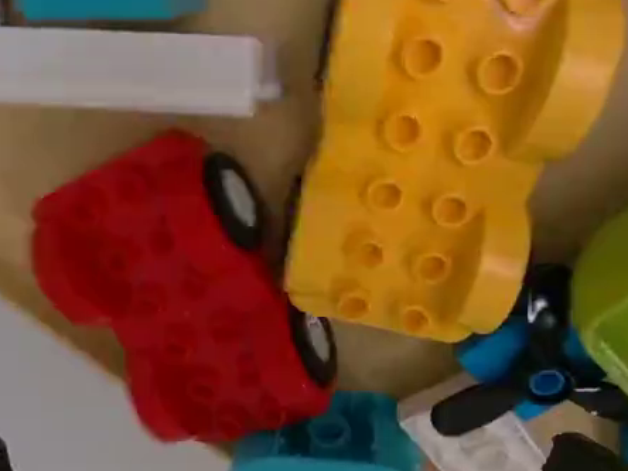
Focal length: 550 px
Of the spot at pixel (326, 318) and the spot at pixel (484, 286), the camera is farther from the spot at pixel (326, 318).
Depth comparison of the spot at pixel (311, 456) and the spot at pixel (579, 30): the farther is the spot at pixel (311, 456).
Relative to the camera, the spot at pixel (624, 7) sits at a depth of 13.5 centimetres.
